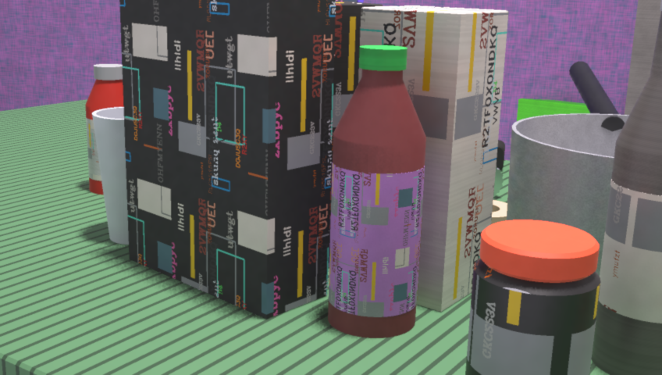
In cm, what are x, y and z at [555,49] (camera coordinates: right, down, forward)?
(85.0, -52.2, 306.8)

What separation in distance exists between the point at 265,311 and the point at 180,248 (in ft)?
0.31

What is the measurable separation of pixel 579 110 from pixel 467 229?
2.58 m

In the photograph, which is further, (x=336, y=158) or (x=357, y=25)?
(x=357, y=25)

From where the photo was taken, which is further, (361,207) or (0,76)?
(0,76)

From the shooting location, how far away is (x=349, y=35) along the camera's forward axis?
0.61 meters

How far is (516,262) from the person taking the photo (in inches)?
15.53

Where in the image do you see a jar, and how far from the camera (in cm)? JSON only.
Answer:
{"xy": [533, 300], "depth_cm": 39.2}

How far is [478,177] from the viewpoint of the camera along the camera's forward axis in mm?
583

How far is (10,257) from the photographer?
655 millimetres

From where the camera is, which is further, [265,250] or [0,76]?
[0,76]

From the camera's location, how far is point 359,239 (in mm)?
514

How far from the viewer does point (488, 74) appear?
567 millimetres

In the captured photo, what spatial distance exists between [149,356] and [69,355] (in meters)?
0.05

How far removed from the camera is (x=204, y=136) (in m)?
0.56

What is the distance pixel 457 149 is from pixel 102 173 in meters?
0.31

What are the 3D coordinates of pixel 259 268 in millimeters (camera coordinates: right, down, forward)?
(-48, 55, 547)

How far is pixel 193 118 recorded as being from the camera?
1.864 ft
